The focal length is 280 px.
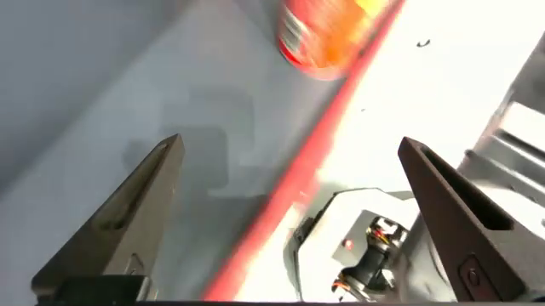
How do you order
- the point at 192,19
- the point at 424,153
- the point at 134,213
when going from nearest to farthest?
the point at 134,213 < the point at 424,153 < the point at 192,19

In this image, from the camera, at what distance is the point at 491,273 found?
0.240ft

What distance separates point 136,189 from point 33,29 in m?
0.223

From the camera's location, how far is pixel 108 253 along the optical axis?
0.071 metres

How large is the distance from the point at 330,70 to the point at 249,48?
69 mm

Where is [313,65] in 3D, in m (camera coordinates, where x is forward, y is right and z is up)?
(0.217, 0.034, 0.072)

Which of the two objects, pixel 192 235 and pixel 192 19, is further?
pixel 192 19

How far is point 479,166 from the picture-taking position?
1.187ft

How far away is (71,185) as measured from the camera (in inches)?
7.42

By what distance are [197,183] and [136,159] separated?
46mm

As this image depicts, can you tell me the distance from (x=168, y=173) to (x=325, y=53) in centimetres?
14.8

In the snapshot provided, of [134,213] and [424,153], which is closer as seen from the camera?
[134,213]

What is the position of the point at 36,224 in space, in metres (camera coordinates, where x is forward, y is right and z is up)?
(0.180, -0.151, -0.043)

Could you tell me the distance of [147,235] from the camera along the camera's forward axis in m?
0.090

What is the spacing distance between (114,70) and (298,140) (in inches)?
5.97

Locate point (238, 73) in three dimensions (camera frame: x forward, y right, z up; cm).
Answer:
(22.2, -2.5, 6.7)

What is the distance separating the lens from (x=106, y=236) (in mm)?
75

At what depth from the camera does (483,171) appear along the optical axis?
14.14 inches

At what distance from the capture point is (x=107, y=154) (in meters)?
0.196

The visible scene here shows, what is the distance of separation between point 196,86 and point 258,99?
0.049 metres

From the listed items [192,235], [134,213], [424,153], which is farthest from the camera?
[192,235]

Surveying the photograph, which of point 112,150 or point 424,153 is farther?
point 112,150

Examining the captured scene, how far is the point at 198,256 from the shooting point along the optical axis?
179 mm
